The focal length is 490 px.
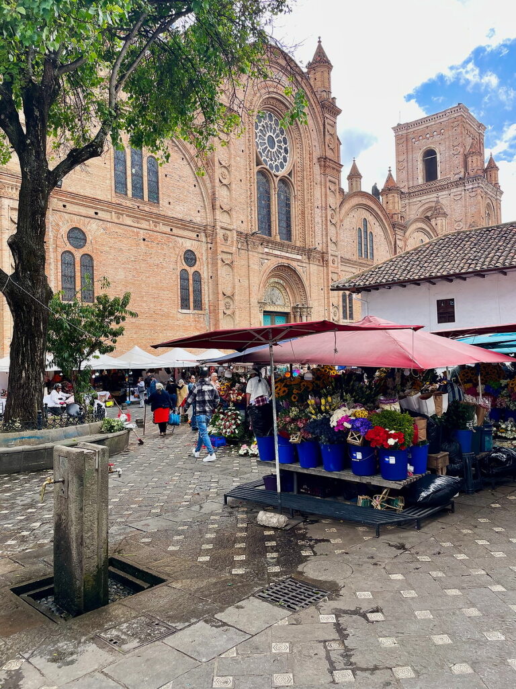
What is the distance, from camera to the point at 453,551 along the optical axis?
5.23 metres

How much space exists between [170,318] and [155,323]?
3.34 ft

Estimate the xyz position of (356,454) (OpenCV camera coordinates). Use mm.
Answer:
(1227, 1369, 6164)

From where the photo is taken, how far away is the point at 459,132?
54469 mm

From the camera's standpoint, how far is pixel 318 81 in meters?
36.1

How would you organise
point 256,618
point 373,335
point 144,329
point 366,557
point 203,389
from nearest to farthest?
point 256,618 < point 366,557 < point 373,335 < point 203,389 < point 144,329

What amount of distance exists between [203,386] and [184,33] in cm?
830

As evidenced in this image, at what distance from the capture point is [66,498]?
4254 millimetres

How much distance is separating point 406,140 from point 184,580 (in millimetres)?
62129

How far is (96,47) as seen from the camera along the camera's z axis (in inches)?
354

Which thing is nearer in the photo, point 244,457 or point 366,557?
point 366,557

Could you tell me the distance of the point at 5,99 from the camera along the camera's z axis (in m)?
10.0

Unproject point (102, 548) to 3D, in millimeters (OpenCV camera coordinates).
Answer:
(-1366, 1785, 4344)

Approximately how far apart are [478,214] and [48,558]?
58.3m

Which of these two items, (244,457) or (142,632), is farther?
(244,457)

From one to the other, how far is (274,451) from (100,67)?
10600 millimetres

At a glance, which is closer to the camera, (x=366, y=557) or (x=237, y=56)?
(x=366, y=557)

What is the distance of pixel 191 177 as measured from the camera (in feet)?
90.3

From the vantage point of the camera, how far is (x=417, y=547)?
536cm

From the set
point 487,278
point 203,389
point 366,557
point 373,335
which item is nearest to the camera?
point 366,557

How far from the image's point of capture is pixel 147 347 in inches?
969

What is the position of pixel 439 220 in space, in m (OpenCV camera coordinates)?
(18.86, -12.86, 51.31)

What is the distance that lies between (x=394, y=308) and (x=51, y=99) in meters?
14.8
